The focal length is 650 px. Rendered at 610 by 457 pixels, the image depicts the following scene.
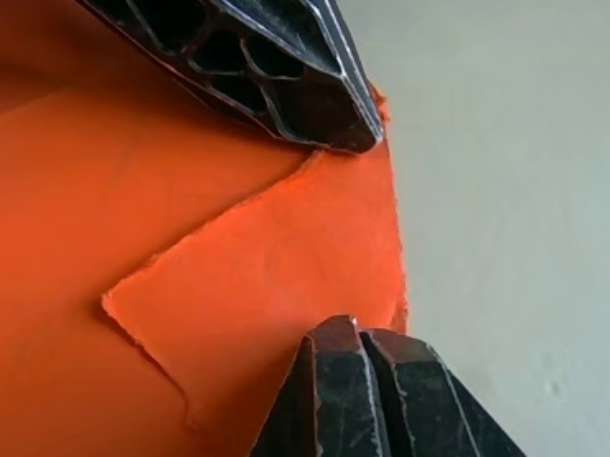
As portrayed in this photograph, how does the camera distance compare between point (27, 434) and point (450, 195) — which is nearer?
point (27, 434)

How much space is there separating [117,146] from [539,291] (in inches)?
3.22

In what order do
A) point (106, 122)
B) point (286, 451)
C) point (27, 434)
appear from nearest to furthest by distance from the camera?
1. point (286, 451)
2. point (27, 434)
3. point (106, 122)

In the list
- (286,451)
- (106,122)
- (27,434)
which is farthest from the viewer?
(106,122)

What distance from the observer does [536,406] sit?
106 millimetres

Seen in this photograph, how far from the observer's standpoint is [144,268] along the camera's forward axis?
10.4cm

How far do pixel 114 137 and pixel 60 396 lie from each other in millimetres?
46

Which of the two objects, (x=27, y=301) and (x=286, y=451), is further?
(x=27, y=301)

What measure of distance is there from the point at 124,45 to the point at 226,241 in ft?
0.148

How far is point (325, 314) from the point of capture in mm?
106

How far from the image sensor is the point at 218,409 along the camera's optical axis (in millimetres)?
94

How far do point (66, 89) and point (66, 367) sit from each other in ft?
0.168

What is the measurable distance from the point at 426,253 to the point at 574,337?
0.031m

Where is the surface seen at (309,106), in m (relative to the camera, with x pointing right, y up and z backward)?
(0.001, 0.022, -0.117)

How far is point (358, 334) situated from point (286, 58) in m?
0.050

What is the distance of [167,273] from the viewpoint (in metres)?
0.103

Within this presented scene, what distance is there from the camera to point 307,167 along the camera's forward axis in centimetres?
12.4

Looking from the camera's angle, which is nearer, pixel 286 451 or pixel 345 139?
pixel 286 451

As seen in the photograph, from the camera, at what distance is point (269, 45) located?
10.9 cm

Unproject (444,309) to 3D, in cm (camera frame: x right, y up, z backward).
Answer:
(2.6, -1.5, -11.6)

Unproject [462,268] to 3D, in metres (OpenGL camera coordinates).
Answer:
(0.030, -0.008, -0.121)

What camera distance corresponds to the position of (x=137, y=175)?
0.113m

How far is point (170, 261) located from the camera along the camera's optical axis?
105 millimetres
